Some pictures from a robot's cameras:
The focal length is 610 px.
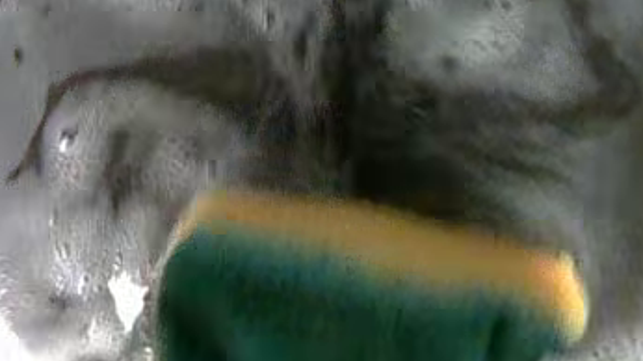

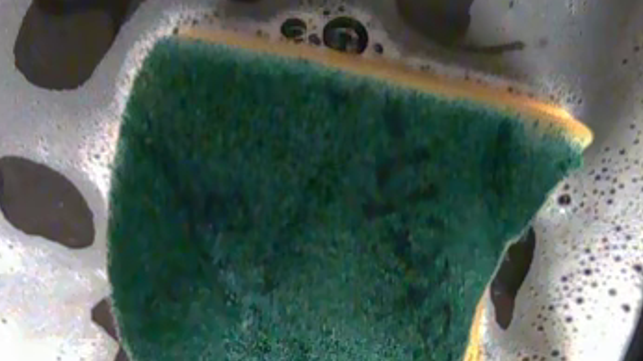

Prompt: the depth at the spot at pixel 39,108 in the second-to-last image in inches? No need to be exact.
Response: Approximately 4 inches.

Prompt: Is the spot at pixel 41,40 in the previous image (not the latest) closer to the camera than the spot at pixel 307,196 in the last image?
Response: No.

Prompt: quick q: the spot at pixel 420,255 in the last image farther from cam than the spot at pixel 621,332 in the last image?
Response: No.

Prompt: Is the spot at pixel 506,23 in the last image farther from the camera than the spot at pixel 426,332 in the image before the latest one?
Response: Yes.

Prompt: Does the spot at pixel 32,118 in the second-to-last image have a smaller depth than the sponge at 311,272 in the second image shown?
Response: No.

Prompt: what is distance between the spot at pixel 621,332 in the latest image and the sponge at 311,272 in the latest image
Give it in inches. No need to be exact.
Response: Approximately 3 inches.

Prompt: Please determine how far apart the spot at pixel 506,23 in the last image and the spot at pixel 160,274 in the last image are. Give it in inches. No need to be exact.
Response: Approximately 3 inches.

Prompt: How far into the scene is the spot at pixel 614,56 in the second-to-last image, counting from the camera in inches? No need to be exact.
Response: Approximately 4 inches.

